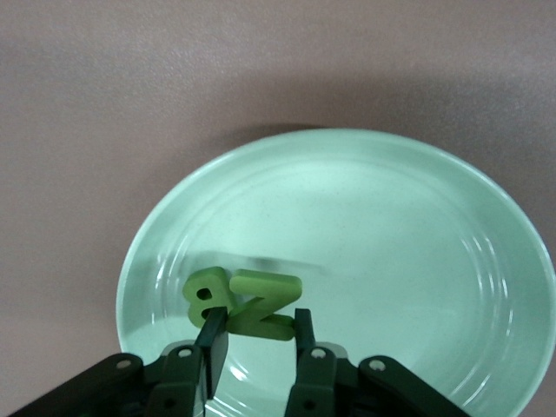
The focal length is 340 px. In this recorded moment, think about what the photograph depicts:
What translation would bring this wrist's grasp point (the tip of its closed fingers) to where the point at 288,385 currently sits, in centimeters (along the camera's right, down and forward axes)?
(1.5, 3.8, 3.0)

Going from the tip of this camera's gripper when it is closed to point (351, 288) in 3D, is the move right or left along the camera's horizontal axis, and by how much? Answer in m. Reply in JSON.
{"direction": "right", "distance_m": 0.046}

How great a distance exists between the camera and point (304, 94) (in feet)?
0.477

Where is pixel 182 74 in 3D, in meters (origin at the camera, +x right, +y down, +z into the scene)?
(-0.043, -0.060, 0.145)

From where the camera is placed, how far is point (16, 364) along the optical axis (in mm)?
205

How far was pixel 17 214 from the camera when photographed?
0.171 meters

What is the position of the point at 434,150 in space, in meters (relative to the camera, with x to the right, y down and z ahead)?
(0.056, -0.022, 0.122)

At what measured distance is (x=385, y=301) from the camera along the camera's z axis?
0.569 ft

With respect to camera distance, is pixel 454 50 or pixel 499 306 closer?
pixel 454 50

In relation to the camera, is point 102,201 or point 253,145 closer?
point 253,145

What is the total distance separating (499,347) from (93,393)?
0.176m

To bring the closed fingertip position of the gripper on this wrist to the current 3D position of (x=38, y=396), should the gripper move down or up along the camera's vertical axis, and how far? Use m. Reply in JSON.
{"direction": "down", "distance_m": 0.055}

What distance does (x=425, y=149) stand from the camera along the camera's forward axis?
12.2 centimetres

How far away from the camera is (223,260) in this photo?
170mm

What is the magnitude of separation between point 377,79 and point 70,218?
16.2cm

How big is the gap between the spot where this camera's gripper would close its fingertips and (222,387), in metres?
0.053

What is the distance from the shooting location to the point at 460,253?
160mm

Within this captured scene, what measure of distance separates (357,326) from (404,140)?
0.341 feet

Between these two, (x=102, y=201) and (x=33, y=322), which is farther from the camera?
(x=33, y=322)

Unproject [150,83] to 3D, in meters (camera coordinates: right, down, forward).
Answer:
(-0.057, -0.057, 0.147)

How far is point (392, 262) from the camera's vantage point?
6.52 inches

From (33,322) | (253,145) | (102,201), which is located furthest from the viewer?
(33,322)

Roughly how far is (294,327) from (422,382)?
5.6 centimetres

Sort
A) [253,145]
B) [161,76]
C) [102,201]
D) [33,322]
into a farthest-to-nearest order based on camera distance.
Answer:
[33,322] → [102,201] → [161,76] → [253,145]

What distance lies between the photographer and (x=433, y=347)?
179 mm

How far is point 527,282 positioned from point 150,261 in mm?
169

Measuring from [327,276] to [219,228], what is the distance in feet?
0.194
